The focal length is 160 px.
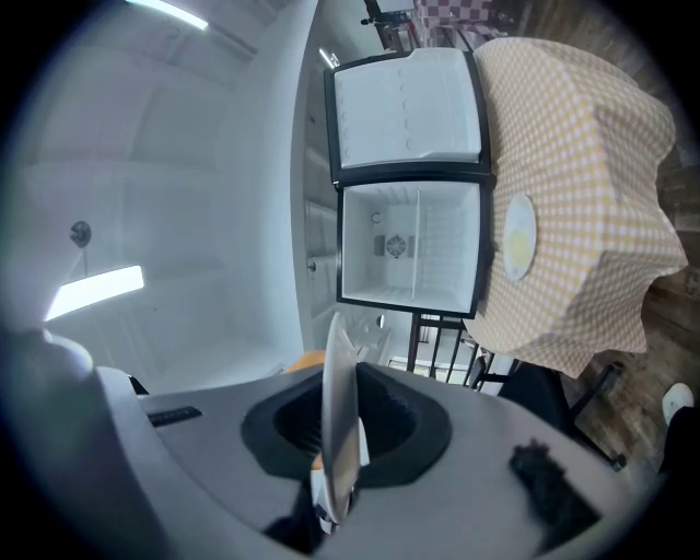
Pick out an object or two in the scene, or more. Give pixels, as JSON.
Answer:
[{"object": "plate", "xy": [334, 416]}]

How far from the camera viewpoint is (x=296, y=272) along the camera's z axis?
5.456 ft

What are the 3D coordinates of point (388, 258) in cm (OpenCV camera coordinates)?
(15.7, -9.3, 69.2)

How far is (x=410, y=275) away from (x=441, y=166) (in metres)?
0.419

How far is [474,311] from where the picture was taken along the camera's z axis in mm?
420

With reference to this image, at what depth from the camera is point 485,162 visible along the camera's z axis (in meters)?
0.294

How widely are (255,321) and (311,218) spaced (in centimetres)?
277.8

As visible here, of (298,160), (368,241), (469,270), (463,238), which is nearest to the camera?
(469,270)

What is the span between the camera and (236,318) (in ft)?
7.419

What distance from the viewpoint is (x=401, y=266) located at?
675 millimetres

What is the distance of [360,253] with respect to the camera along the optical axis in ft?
2.094

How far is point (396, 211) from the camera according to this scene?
642 mm

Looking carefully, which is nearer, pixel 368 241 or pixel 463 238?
pixel 463 238

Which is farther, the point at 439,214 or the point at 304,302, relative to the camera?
the point at 304,302

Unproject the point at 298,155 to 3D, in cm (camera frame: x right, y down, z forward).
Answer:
(-57.2, -132.1, 146.3)

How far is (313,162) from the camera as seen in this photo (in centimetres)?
357.3

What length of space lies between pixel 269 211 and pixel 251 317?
1.493 meters

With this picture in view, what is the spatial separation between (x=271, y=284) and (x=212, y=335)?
4.725 ft
